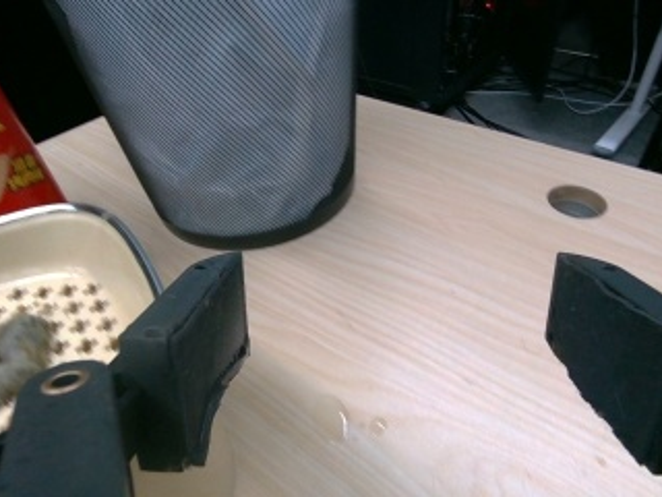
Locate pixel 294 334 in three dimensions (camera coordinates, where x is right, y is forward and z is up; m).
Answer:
(-0.024, 0.304, -0.058)

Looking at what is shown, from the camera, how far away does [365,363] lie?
0.282 meters

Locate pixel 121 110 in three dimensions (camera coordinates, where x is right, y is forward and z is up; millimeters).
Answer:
(-142, 312, 94)

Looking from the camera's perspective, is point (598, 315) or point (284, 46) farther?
point (284, 46)

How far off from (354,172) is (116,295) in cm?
28.8

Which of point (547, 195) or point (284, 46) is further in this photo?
point (547, 195)

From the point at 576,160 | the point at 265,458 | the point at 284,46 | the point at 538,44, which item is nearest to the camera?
the point at 265,458

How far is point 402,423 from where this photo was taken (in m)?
0.251

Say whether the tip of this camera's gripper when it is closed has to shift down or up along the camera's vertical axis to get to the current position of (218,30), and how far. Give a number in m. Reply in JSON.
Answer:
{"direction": "up", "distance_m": 0.135}

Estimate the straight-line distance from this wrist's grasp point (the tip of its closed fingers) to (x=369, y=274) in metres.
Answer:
0.228

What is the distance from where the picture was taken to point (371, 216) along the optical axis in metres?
0.391

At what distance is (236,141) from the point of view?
31.1 cm

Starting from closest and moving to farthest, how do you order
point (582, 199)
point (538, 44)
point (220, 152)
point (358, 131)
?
1. point (220, 152)
2. point (582, 199)
3. point (358, 131)
4. point (538, 44)

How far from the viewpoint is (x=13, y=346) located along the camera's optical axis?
6.86 inches

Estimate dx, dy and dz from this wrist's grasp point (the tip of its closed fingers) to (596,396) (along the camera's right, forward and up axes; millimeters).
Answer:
(35, -29, -20)

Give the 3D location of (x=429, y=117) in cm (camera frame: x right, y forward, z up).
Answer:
(11.6, 52.1, 15.4)

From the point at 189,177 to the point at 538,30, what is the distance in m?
1.646

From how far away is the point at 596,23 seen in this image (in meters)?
1.770

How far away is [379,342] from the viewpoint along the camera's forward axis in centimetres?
29.3

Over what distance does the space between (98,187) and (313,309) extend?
285 mm

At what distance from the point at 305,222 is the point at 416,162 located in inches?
5.85

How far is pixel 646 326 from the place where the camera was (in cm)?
6.9

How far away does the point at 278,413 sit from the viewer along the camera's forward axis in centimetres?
26.3

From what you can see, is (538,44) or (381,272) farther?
(538,44)

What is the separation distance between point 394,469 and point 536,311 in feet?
0.480

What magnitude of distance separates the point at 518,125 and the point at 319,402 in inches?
67.16

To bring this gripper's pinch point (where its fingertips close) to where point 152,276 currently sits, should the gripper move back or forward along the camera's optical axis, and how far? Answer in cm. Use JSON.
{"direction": "forward", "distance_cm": 5.5}
